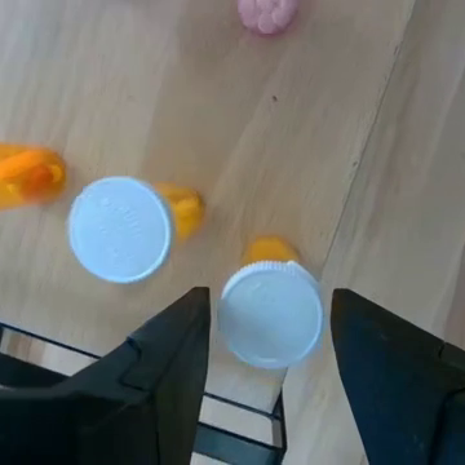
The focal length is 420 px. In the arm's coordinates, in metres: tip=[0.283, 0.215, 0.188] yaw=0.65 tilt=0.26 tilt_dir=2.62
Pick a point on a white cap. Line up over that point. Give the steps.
White cap: pixel (270, 311)
Going straight down, the gripper lands at: (279, 309)
Offset right in the picture ≈ -0.002 m
Offset up in the picture ≈ 0.003 m
Picture right, in the arm's axes = (cos(yaw), sin(yaw)) = (cos(0.65), sin(0.65)) = (0.796, 0.605)
Picture up, in the arm's axes = (-sin(yaw), cos(yaw)) = (-0.605, 0.796)
Move = offset right × picture right + offset up × picture up = -0.002 × (0.796, 0.605) + 0.003 × (-0.605, 0.796) = (-0.003, 0.001) m
New position = tip + move = (0.283, 0.215) + (-0.003, 0.001) = (0.280, 0.216) m
Length of the move = √((-0.003)² + 0.001²) = 0.003 m
Lined up before moving (within 0.02 m)? 0.003 < 0.02, so yes
